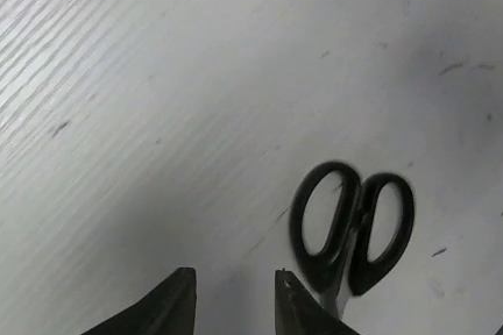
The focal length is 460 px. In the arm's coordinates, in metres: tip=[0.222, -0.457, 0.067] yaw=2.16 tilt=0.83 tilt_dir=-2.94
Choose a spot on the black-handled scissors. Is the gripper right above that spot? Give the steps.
Black-handled scissors: at (324, 268)
Spot straight below the gripper: (192, 253)
Offset right in the image ≈ 0.062 m
Offset up in the image ≈ -0.010 m
Image right, in the arm's axes = (cos(yaw), sin(yaw)) = (cos(2.16), sin(2.16)) = (-0.556, 0.831)
Image up, in the arm's axes = (-sin(yaw), cos(yaw)) = (-0.831, -0.556)
Move = offset right * image right + offset up * image up = 0.062 * (-0.556, 0.831) + (-0.010) * (-0.831, -0.556) = (-0.026, 0.057) m
Target = tip + move = (0.222, -0.457) + (-0.026, 0.057) = (0.196, -0.400) m
Length of the move = sqrt((-0.026)^2 + 0.057^2) = 0.063 m
Lined up (within 0.02 m)? 0.063 >= 0.02, so no
